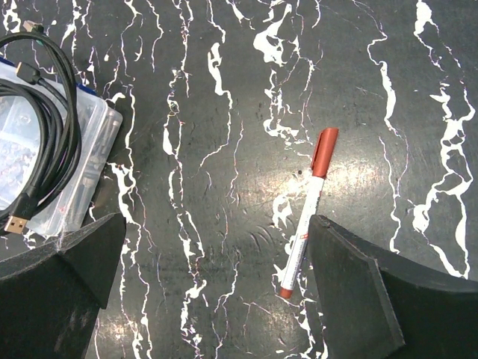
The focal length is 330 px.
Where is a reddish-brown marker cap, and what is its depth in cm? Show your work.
Pixel: (324, 149)
Endpoints: (316, 176), (330, 127)
Apparent size = sqrt((330 - 316)**2 + (176 - 127)**2) = 51 px
Real size ~ 4.1 cm
Distance from the camera = focal length * real size / apparent size = 330 * 4.1 / 51 = 26.5 cm
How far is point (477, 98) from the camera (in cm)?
24.4
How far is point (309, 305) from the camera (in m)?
0.26
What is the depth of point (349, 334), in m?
0.10
